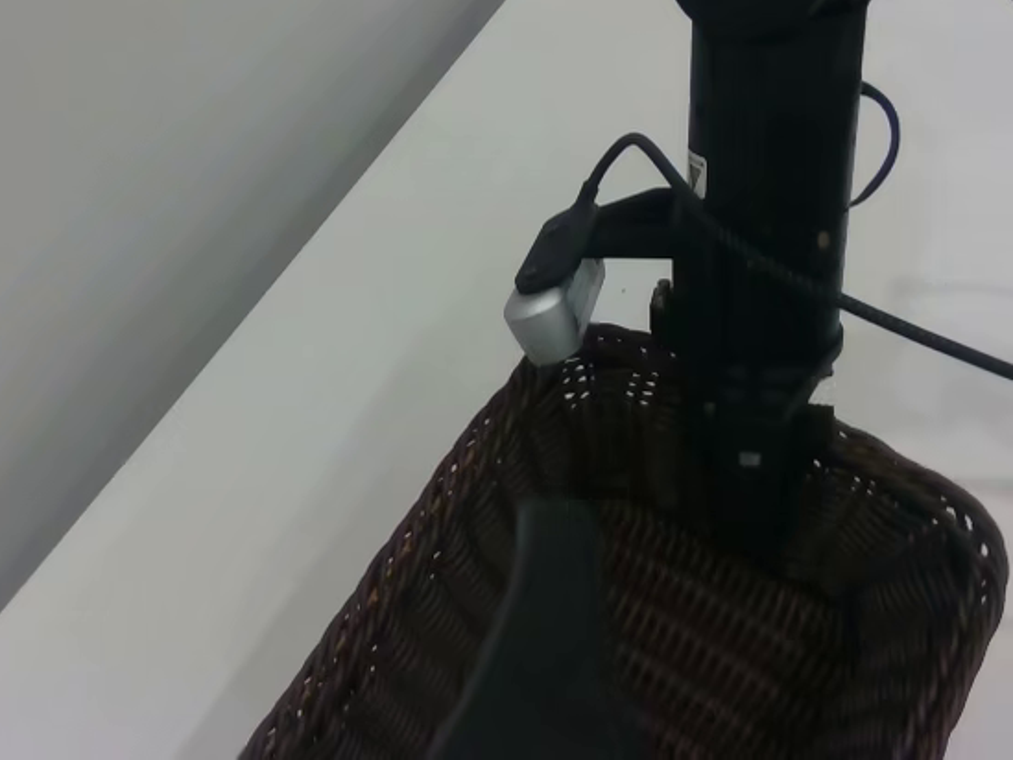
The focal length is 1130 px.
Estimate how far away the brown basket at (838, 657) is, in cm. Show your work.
True span ≈ 18.2 cm
Edges: (624, 331), (624, 694)
Span in the image = 694 − 331 = 363 px
Distance from the camera = focal length × true span ÷ span in the image = 1130 × 18.2 ÷ 363 = 56.7 cm
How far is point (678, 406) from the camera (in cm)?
54.7
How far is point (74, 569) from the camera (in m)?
0.71
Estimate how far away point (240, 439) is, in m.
0.73
